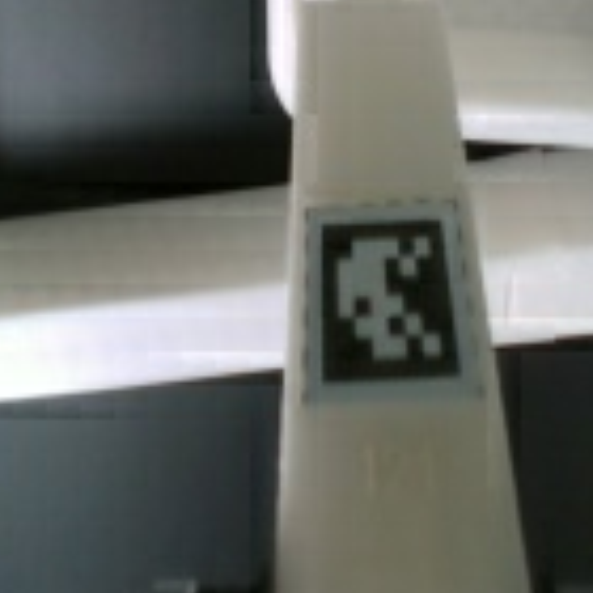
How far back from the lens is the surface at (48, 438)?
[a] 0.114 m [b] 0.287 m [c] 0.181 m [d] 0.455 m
[b] 0.287 m
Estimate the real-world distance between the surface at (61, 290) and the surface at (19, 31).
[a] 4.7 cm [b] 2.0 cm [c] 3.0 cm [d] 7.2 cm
[a] 4.7 cm
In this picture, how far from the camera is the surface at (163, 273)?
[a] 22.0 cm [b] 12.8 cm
[a] 22.0 cm
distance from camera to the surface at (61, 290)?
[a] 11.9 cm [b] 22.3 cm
[b] 22.3 cm
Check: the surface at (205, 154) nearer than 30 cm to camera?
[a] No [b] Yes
[b] Yes
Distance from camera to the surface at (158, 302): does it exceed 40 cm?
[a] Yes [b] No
[b] No
